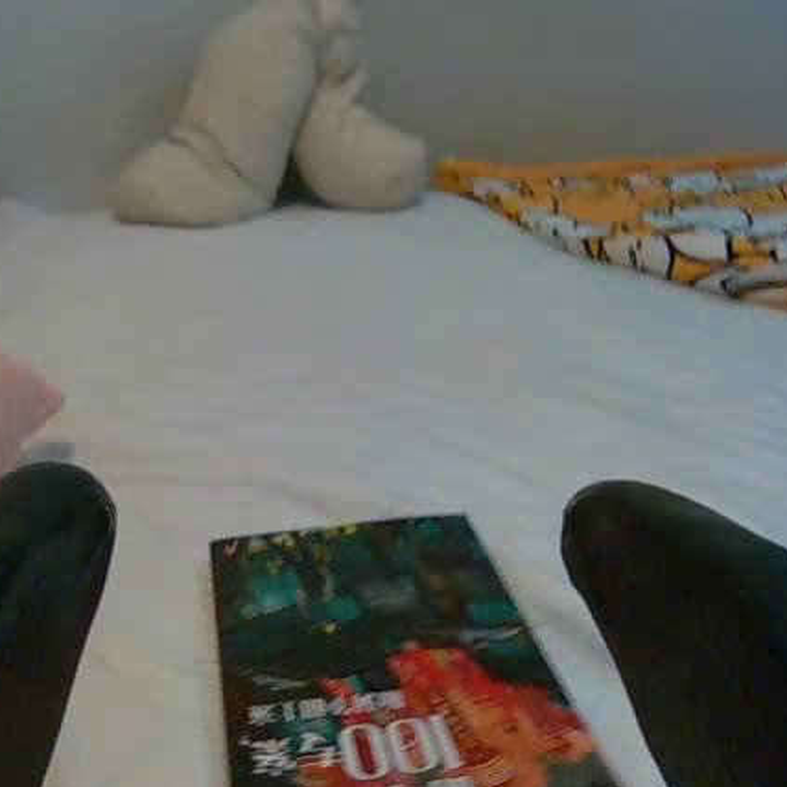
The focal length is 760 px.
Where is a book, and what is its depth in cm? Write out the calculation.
Position in the image: (400, 710)
Endpoints: (225, 729), (568, 698)
Size in the image = sqrt((568 - 225)^2 + (729 - 698)^2) = 344 px
Actual size: about 14.1 cm
Distance = focal length * actual size / size in the image = 760 * 14.1 / 344 = 31.2 cm
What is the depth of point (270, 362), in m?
0.634
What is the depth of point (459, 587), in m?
0.366
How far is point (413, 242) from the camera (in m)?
0.954
